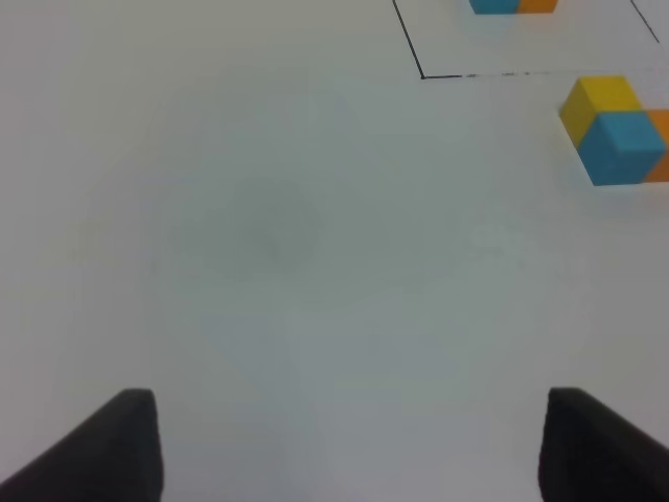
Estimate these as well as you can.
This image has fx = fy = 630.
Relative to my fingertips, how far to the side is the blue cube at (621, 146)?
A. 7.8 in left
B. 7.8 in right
B

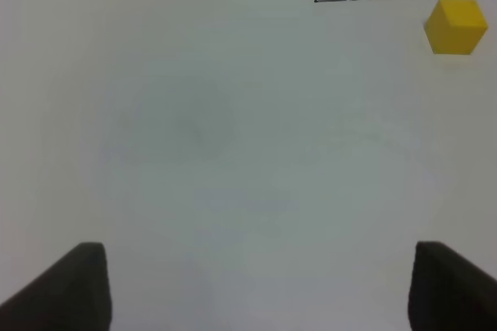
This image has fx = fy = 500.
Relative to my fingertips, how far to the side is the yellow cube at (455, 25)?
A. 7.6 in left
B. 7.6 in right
B

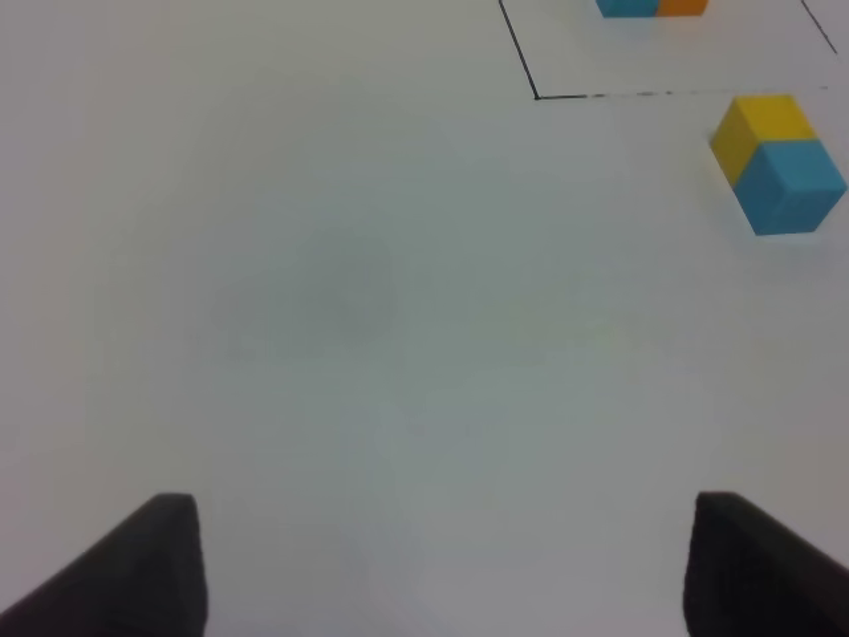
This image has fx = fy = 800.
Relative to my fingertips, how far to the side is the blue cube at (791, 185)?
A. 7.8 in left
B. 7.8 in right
B

